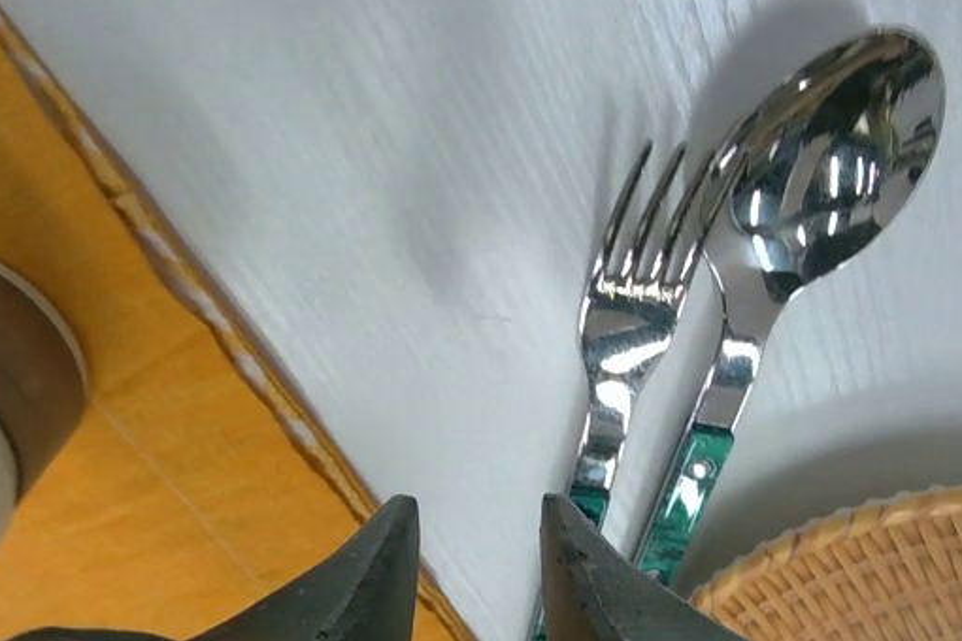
Tap the spoon at x=825, y=163 on its side nearest the fork at x=636, y=291. Does it scoot left or right as the camera sees it?
a. left
b. right
Answer: b. right
After a 180-degree roll of the camera about its lens axis, is the spoon at x=825, y=163 pictured to the right or left of the fork at x=636, y=291?
a. left
b. right
Answer: a. left
Rejecting the object shown lower in the frame, which of the spoon at x=825, y=163 or the fork at x=636, y=291 would be chosen?
a. the fork
b. the spoon
Answer: b. the spoon
With y measured downward from the top of the image, whose center has the lower y number, the spoon at x=825, y=163 or the fork at x=636, y=291?
a. the fork
b. the spoon
Answer: b. the spoon
